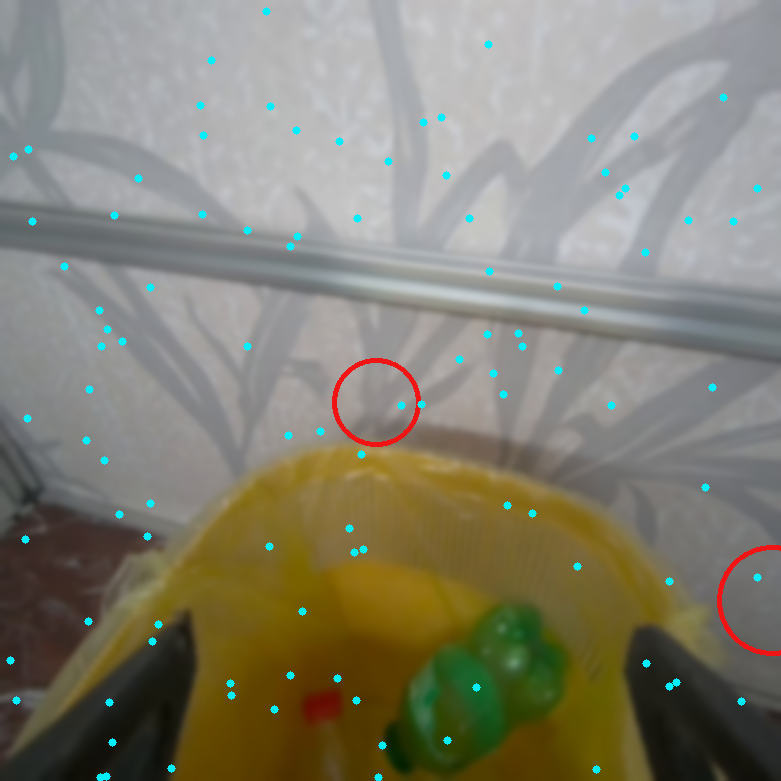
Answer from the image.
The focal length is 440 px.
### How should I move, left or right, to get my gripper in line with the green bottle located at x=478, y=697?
right

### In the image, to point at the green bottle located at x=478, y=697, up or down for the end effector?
down

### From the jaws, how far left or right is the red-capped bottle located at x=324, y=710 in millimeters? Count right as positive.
-65

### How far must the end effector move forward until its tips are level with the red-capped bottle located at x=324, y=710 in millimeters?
160

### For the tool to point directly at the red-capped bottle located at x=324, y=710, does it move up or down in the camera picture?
down

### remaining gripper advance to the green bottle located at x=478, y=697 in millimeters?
105

